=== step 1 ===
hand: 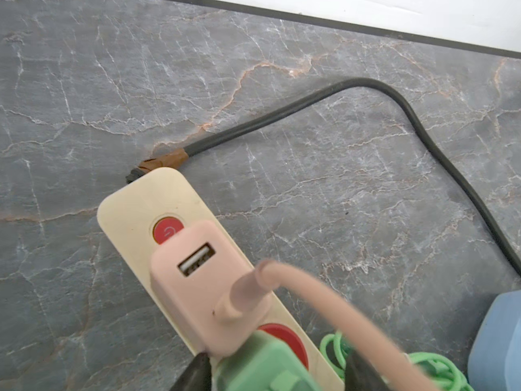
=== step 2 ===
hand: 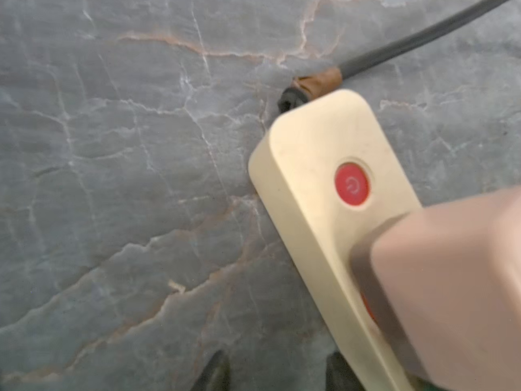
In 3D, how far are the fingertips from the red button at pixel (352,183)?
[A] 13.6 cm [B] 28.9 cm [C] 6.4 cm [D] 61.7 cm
[C]
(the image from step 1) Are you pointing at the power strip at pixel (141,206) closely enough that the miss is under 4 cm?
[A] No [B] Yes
[A]
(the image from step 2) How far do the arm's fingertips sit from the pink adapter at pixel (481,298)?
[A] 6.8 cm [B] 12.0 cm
[A]
